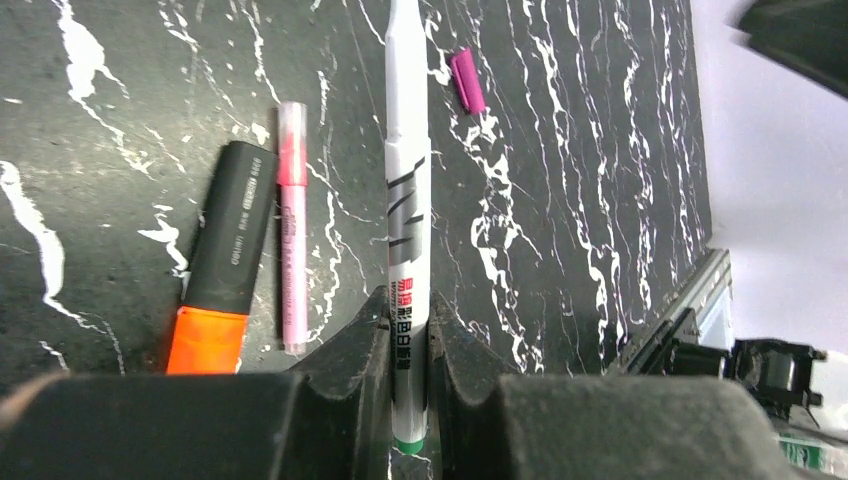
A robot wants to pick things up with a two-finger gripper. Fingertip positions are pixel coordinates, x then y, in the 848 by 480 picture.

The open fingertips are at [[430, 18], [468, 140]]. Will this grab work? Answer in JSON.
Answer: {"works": false, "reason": "slips"}

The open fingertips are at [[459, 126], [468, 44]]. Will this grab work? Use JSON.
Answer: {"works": false, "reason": "slips"}

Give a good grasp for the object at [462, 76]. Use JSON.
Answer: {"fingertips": [[449, 41], [477, 125]]}

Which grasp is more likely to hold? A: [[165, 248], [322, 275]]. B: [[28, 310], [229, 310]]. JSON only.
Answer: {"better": "A", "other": "finger_hits_object"}

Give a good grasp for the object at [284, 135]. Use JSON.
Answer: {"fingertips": [[167, 217], [321, 233]]}

